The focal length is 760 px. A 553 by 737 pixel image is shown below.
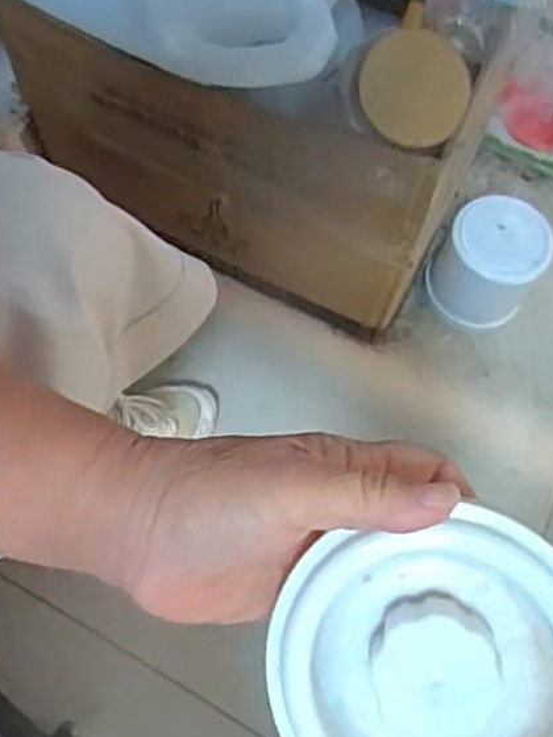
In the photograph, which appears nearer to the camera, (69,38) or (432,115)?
(432,115)

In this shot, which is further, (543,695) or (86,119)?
(86,119)

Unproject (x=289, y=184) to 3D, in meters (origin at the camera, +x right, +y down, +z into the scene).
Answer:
(0.011, -0.165, 0.671)

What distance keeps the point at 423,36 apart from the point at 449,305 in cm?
40.7

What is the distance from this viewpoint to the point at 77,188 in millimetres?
387

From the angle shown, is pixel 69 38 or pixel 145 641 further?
pixel 145 641

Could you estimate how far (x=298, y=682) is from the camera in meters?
0.279

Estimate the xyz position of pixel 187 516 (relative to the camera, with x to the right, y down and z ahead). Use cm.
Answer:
(-3.0, 4.8, 26.0)

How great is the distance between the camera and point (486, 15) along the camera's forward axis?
0.579 meters

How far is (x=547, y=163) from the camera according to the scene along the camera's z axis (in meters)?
0.979

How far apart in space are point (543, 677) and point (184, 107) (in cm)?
52.7

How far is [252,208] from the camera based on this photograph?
2.434 ft

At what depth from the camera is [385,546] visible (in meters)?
0.272

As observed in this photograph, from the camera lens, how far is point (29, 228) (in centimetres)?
36.3

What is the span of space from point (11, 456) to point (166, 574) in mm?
69

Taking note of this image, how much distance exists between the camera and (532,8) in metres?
0.646

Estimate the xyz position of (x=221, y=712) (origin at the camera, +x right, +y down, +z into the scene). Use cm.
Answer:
(-5.0, 31.3, 73.9)

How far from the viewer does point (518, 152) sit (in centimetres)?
98.7

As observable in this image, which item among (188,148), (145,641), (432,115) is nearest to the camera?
(432,115)

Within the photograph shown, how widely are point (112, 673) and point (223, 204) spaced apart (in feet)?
1.522

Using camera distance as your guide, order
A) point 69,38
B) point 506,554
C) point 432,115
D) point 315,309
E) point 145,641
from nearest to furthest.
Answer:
1. point 506,554
2. point 432,115
3. point 69,38
4. point 145,641
5. point 315,309

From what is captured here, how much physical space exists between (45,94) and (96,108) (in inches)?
2.55

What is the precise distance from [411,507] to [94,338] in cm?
19.3
